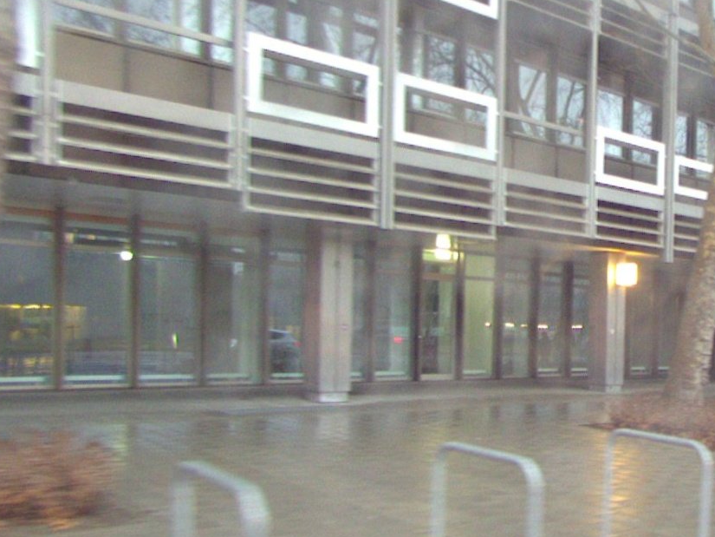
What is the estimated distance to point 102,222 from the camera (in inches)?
654

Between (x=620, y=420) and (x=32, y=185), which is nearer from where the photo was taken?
(x=620, y=420)

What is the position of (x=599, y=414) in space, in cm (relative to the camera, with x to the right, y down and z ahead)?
(365, 212, 1261)

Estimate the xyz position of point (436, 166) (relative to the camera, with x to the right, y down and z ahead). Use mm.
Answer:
(1381, -1685, 14983)

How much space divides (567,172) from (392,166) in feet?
14.8

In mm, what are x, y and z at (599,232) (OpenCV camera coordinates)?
(4886, -722, 17047)

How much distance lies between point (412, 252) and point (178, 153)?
8.20m

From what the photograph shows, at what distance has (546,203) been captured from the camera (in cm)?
1773

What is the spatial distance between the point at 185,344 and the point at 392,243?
520 centimetres

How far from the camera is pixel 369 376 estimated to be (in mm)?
19107

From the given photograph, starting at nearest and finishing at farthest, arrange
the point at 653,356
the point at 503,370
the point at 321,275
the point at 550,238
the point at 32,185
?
1. the point at 32,185
2. the point at 321,275
3. the point at 550,238
4. the point at 503,370
5. the point at 653,356

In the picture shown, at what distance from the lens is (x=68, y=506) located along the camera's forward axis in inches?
261

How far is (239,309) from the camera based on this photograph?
716 inches

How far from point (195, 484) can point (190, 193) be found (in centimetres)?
658

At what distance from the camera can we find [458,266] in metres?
20.5

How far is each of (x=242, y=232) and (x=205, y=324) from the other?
1.93 meters

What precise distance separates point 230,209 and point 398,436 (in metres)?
6.06

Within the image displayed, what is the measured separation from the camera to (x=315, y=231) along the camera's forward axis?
616 inches

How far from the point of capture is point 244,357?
1819cm

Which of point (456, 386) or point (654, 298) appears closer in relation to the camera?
point (456, 386)

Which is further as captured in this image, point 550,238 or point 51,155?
point 550,238

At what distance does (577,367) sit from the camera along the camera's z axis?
74.8 ft

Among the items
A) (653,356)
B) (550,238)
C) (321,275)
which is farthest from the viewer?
(653,356)
